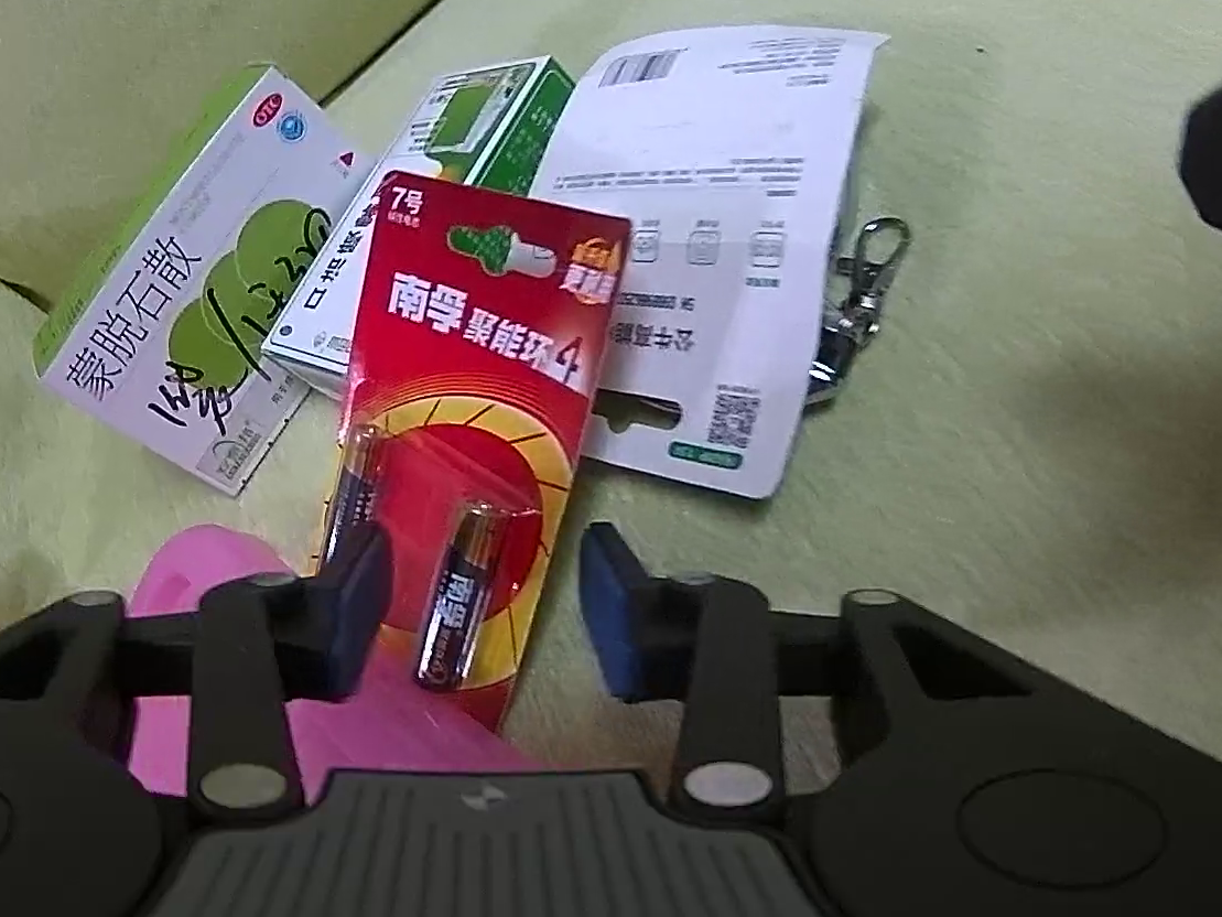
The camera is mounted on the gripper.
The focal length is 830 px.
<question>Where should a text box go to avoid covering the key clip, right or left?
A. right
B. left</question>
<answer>B. left</answer>
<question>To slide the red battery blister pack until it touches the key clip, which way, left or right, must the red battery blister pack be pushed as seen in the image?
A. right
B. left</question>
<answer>A. right</answer>
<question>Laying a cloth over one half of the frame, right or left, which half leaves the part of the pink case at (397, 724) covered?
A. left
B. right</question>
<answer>A. left</answer>
